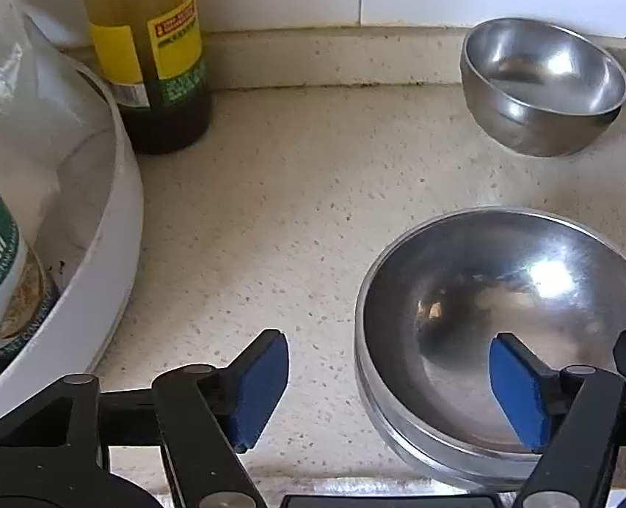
How far is pixel (319,436) from pixel (213,292)? Measure in cm.
Answer: The distance is about 9.7 cm.
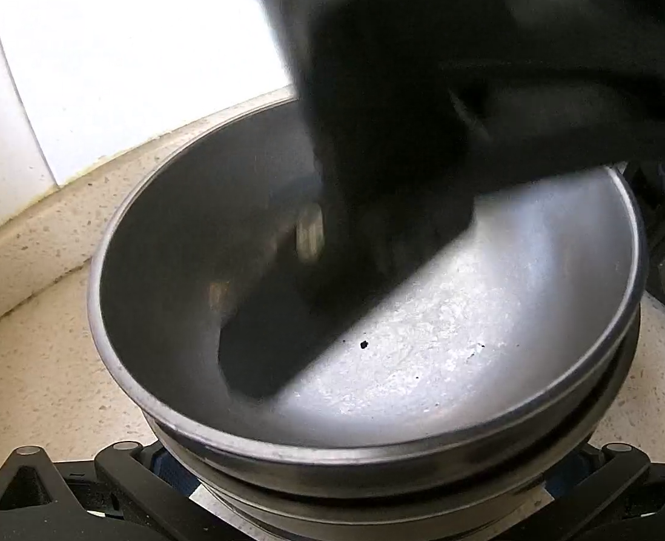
How far is pixel (223,80) from pixel (116,433)? Measure in cm.
Answer: The distance is about 19.0 cm.
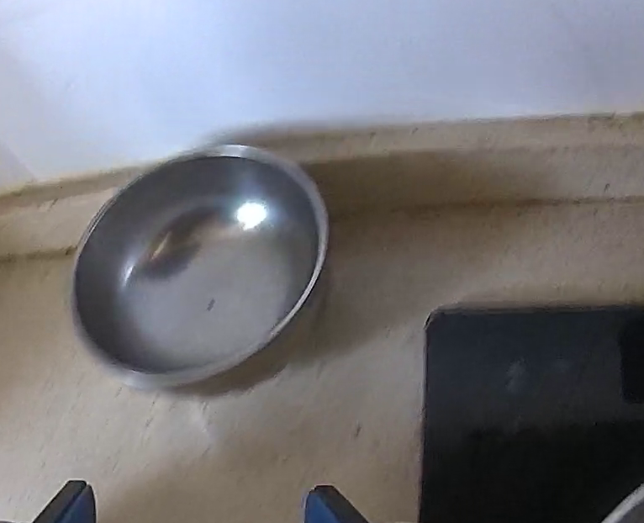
How far is pixel (68,94) from pixel (360,117)? Measure in cm.
Answer: The distance is about 13.4 cm.
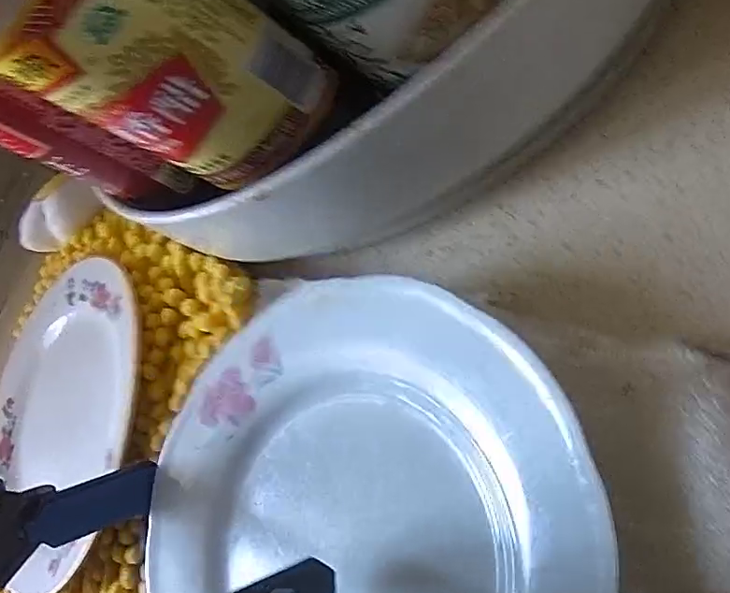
How far is pixel (489,81) from pixel (503,32)? Measure in cm.
Answer: The distance is about 1.6 cm.
